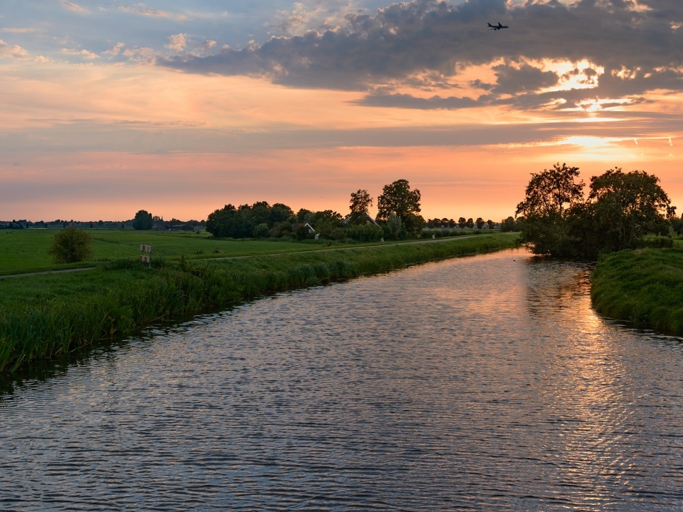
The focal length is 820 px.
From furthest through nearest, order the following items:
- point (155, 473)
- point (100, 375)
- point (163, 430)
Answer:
point (100, 375) → point (163, 430) → point (155, 473)

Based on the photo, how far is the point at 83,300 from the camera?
4593 cm

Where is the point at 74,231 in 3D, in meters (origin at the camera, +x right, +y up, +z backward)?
(-23.89, 2.71, -78.47)

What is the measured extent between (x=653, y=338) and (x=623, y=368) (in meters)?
9.77

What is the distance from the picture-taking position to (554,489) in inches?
746

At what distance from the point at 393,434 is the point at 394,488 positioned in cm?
473

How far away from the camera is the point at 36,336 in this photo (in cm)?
3841

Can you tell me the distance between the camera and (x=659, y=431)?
23.6m

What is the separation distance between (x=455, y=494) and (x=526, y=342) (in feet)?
78.3

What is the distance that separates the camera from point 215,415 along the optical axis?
88.7ft

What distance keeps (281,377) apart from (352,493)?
555 inches

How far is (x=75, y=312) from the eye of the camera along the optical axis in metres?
42.8

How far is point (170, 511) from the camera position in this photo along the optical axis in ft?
60.4

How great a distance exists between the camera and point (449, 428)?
80.7 feet

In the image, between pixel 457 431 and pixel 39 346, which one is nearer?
pixel 457 431

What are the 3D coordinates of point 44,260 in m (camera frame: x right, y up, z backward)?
(-26.91, 0.07, -80.07)

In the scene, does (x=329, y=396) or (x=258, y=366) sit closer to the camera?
(x=329, y=396)

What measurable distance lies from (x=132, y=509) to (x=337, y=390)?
40.9 feet

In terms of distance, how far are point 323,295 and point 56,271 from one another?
68.5ft

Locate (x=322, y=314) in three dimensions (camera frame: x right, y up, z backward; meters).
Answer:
(-0.88, -3.62, -55.82)

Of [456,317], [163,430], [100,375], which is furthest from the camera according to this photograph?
[456,317]

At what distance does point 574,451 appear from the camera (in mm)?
21825

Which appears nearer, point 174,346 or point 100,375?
point 100,375
